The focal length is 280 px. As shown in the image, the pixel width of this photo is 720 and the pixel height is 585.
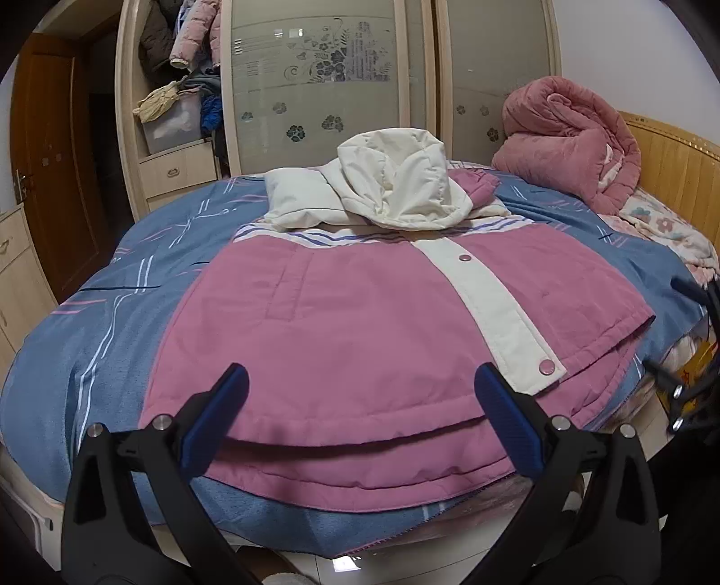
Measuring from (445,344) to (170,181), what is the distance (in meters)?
1.427

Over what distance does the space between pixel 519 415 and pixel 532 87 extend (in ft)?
3.920

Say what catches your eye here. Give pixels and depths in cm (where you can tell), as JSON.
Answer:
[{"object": "wooden headboard", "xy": [675, 171]}, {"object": "white hood", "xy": [401, 180], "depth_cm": 39.5}, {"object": "white snap placket", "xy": [495, 306], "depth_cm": 23.4}, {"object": "brown door", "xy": [50, 158]}, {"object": "blue sheet", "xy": [104, 324]}, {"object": "rolled pink quilt", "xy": [567, 140], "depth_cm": 68.8}]

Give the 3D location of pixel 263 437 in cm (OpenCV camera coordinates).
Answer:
(-5.2, 8.0, 12.4)

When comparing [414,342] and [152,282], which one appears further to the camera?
[152,282]

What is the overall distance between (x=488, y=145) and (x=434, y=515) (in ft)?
5.009

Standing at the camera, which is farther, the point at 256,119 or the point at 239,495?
the point at 256,119

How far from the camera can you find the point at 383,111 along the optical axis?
105.6 centimetres

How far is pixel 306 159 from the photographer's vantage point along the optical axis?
111.7 centimetres

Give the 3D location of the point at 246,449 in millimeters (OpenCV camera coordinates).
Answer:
(-71, 101, 139)

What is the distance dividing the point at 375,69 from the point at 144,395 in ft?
4.337

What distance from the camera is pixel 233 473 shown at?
0.425 ft

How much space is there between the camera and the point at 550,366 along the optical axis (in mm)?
182

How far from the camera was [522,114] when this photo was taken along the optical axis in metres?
0.821

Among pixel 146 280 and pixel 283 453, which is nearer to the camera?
pixel 283 453

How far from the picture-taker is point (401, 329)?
206 mm

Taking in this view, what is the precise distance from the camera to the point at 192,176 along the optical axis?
3.514 feet

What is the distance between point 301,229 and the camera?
1.350 ft
